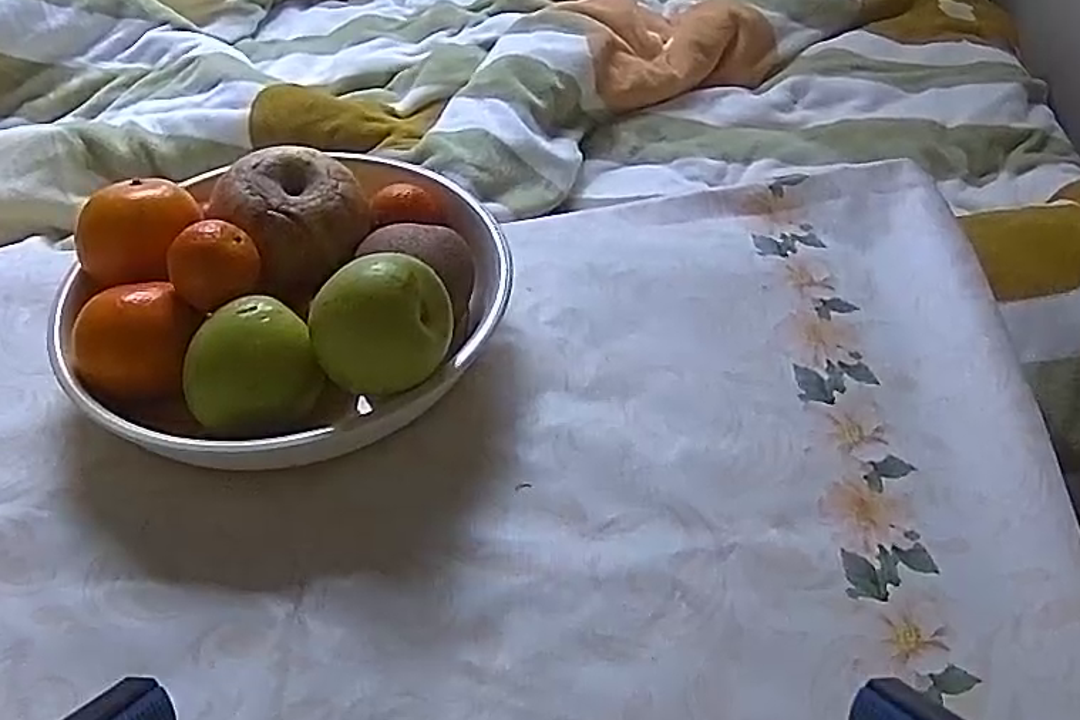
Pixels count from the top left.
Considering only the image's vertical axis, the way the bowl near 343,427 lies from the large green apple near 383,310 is down.
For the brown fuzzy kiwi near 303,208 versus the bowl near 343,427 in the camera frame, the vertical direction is up.
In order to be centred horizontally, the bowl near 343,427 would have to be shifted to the right.
